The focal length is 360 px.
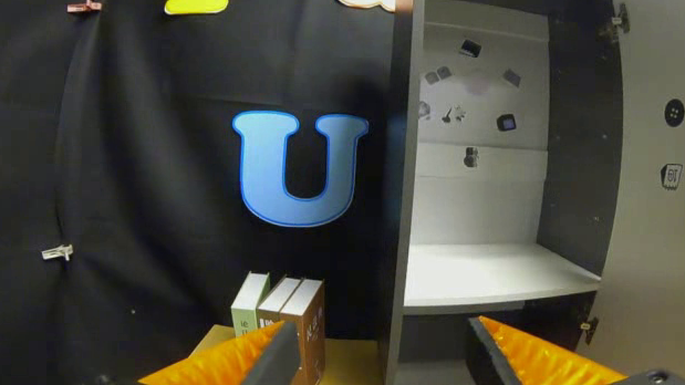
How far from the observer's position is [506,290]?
1.595 ft

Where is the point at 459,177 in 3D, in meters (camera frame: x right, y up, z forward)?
(0.260, 0.035, 0.755)

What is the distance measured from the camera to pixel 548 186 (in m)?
0.731

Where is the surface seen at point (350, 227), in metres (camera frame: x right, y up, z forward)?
(0.019, -0.101, 0.896)

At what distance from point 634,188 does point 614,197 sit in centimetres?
7.0

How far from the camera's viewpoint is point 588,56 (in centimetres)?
53.9

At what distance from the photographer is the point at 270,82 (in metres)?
0.828

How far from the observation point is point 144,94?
0.752 metres

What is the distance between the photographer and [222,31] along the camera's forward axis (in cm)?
78.4

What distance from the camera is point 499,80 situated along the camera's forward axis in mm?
727

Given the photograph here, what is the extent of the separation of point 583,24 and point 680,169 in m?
0.432

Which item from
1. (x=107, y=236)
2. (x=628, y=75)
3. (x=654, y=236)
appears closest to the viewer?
(x=654, y=236)

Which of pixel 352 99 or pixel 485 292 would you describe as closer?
pixel 485 292

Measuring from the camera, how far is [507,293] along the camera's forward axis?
476mm

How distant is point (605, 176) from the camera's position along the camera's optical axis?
50.8cm

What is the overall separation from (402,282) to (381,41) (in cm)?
69.2

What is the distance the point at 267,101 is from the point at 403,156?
500mm

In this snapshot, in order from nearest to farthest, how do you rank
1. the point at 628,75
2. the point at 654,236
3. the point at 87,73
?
the point at 654,236 → the point at 628,75 → the point at 87,73

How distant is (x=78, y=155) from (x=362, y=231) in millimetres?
771

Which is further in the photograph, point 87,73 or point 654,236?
point 87,73

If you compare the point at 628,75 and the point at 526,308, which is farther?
the point at 526,308

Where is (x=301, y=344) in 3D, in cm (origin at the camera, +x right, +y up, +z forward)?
(-7.5, -29.7, 55.6)

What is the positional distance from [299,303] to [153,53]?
2.472 ft
